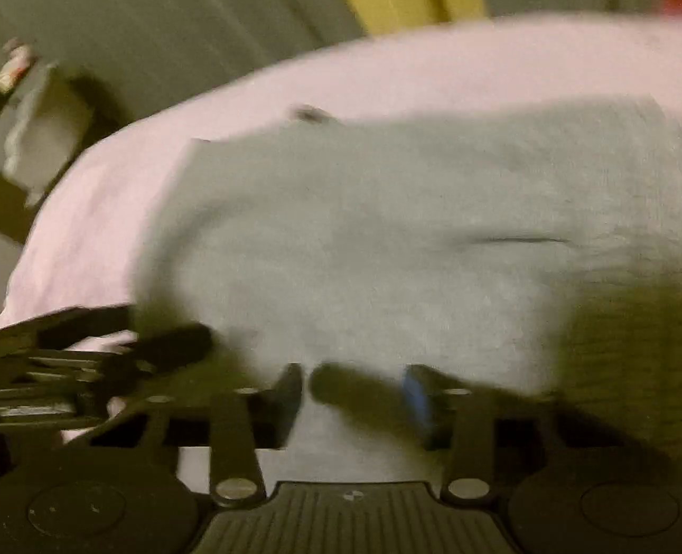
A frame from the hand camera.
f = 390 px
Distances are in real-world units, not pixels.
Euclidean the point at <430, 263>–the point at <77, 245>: 0.48 meters
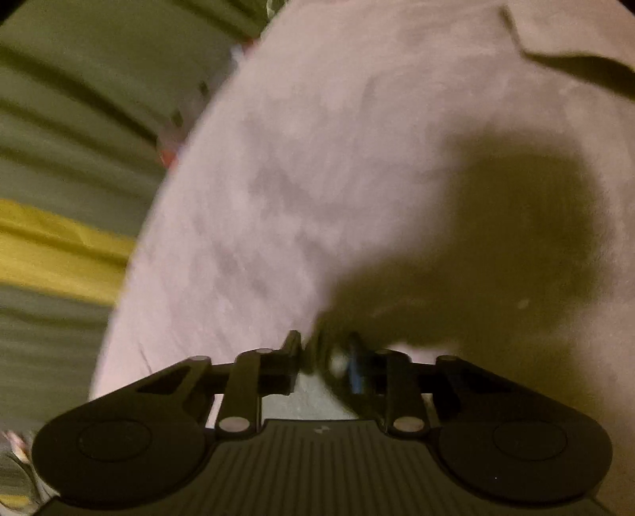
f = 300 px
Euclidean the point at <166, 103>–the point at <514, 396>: 1.10 meters
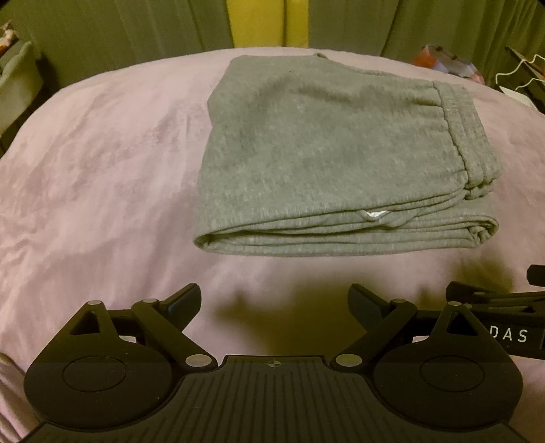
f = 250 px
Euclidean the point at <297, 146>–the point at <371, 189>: 0.08 meters
